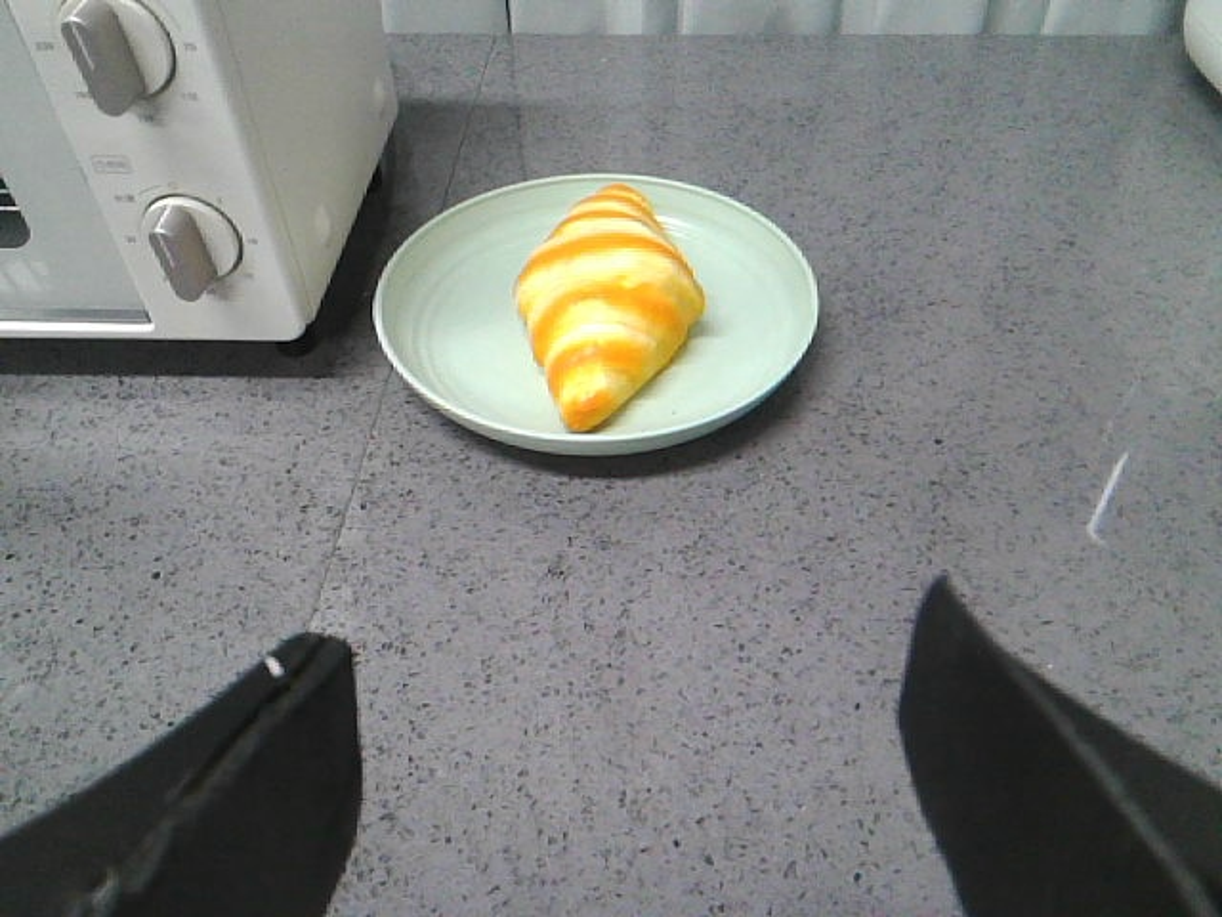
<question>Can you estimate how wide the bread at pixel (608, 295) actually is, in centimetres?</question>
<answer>7.5 centimetres.</answer>
